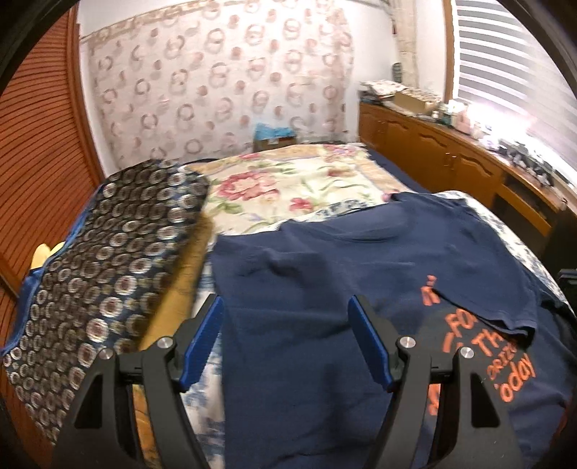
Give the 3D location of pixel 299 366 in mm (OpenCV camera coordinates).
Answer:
(10, 96, 148)

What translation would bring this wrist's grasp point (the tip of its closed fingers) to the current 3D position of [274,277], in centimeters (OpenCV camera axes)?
(-1.2, 0.3, 8.6)

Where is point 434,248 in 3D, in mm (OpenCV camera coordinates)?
(194, 11, 242)

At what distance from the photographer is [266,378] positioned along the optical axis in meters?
0.140

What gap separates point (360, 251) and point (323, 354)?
129 millimetres

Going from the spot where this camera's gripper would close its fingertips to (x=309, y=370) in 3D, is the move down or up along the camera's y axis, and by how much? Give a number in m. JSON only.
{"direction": "down", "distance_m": 0.064}

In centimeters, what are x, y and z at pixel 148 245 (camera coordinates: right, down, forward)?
(-11.3, 0.5, 15.6)

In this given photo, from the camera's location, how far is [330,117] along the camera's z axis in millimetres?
1822

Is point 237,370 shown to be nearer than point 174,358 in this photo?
No

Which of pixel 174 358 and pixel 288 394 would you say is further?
pixel 288 394

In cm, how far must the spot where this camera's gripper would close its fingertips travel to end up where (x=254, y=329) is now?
6.8

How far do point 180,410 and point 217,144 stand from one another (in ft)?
6.521

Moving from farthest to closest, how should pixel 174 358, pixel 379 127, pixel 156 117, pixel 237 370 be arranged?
1. pixel 379 127
2. pixel 156 117
3. pixel 237 370
4. pixel 174 358

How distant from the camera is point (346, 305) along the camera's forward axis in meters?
0.185

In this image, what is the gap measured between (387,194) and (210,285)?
87.4 centimetres

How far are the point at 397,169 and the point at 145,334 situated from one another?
4.318ft

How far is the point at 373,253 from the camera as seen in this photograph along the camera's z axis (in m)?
0.241

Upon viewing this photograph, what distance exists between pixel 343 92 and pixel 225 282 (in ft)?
7.015

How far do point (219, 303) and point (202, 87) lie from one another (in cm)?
190.4

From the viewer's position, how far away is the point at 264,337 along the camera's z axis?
0.170 metres

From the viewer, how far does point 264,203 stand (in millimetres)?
848

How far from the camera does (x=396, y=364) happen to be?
0.205 ft

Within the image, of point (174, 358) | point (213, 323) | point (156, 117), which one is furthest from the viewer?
point (156, 117)

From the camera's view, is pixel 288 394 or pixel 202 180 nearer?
pixel 288 394

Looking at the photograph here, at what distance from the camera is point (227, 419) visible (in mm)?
113

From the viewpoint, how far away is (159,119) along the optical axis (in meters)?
1.407

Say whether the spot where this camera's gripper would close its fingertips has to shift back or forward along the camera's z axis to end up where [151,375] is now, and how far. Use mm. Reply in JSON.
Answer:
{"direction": "back", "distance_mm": 78}
